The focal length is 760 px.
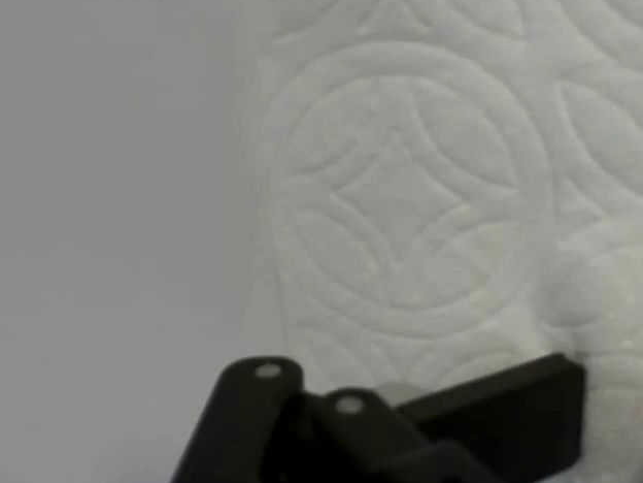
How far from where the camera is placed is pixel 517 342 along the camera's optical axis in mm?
130

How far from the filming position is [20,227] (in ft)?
0.521

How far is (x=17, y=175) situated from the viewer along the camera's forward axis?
15.5 centimetres

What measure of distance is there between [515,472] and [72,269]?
0.101m

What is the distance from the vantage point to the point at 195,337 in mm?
172

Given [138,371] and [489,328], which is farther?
[138,371]

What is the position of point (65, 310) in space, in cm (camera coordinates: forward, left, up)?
(16.6, 5.3, -1.4)

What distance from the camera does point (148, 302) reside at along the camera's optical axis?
0.550 ft

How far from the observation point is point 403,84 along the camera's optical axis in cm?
12.0

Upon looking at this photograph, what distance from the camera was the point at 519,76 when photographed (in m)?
0.114

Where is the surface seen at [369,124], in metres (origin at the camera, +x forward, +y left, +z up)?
(0.123, -0.008, 0.019)

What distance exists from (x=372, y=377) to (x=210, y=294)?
4.6cm

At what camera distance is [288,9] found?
12.3 cm

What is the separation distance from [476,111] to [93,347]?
9.9 centimetres

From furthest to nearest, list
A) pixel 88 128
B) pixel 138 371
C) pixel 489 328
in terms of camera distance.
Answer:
pixel 138 371 → pixel 88 128 → pixel 489 328

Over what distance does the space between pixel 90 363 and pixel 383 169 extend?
0.085m

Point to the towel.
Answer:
(463,127)

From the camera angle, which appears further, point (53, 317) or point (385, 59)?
point (53, 317)
